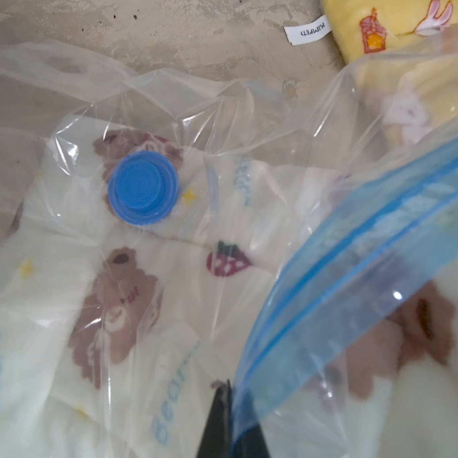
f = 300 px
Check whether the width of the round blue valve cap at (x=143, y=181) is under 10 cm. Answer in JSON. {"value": true}
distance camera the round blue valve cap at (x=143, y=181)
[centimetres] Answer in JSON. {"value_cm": 22.6}
